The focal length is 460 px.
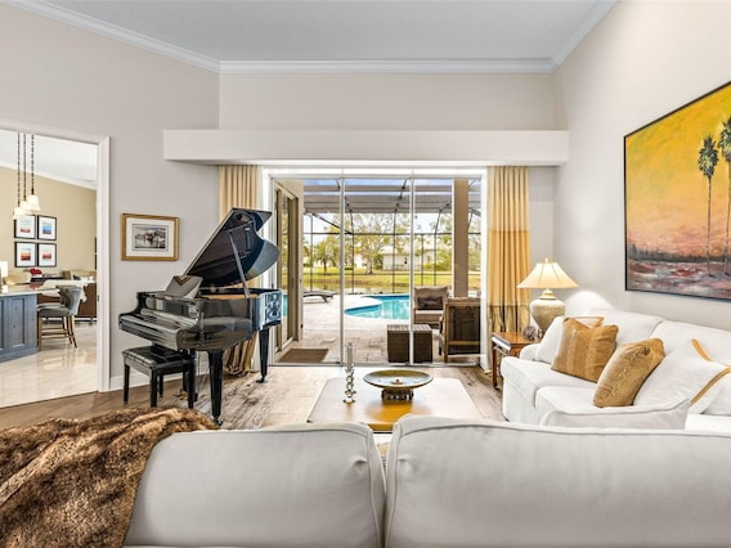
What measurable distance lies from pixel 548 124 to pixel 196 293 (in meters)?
4.09

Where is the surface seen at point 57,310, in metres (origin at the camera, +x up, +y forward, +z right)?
(-0.51, 6.49, -4.29)

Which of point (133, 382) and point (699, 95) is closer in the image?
point (699, 95)

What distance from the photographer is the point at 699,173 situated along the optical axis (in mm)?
2623

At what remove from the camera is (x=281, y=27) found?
437cm

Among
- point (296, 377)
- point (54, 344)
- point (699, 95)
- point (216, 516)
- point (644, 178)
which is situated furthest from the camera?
point (54, 344)

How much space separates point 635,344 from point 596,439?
181cm

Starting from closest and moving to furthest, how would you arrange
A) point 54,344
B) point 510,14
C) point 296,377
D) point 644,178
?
point 644,178 < point 510,14 < point 296,377 < point 54,344

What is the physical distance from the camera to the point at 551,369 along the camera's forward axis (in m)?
3.12

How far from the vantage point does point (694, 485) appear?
2.58 ft

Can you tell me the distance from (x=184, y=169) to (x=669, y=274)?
178 inches

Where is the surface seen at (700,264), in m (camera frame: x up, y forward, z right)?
(0.06, 2.63, 1.96)

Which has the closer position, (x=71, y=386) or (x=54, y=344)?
(x=71, y=386)

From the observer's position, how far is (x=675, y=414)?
122 cm

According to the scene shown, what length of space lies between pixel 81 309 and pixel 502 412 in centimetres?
848

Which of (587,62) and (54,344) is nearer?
(587,62)

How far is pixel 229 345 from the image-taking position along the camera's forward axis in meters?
3.52

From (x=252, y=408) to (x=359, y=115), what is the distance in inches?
129

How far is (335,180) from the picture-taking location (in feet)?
18.2

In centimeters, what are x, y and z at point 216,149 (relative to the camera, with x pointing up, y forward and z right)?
(128, 478, -154)

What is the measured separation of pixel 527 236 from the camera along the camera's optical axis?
16.7 ft

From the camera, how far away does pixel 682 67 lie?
2.82 metres

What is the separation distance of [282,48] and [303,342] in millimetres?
3548
